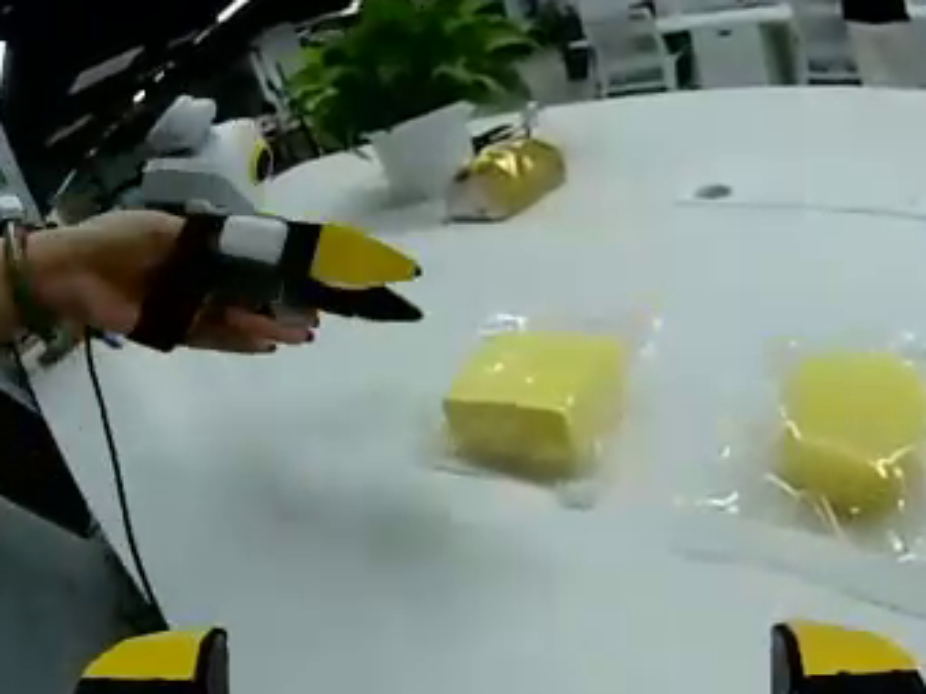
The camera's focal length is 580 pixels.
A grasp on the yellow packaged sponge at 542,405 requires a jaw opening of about 3.8 inches.
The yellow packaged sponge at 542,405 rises 1.6 inches from the table.
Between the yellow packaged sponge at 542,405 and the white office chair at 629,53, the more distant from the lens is the white office chair.
